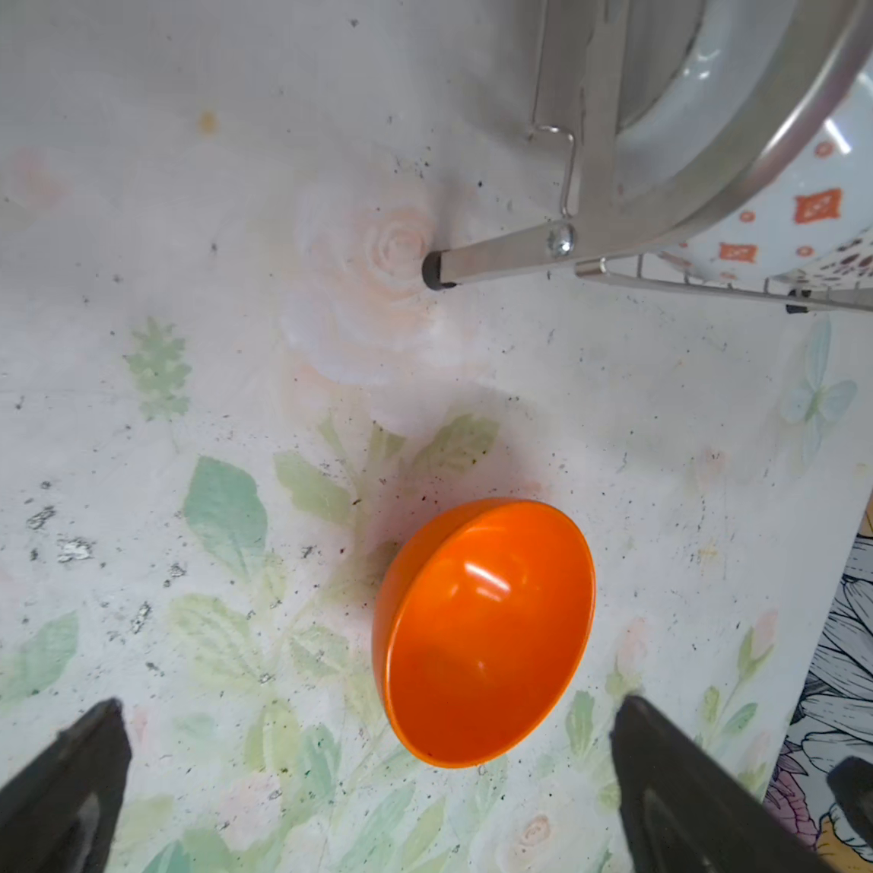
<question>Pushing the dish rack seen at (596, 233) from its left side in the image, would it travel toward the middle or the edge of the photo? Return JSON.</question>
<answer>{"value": "the edge"}</answer>
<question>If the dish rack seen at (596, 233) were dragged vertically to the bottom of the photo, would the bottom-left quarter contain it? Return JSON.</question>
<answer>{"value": "no"}</answer>
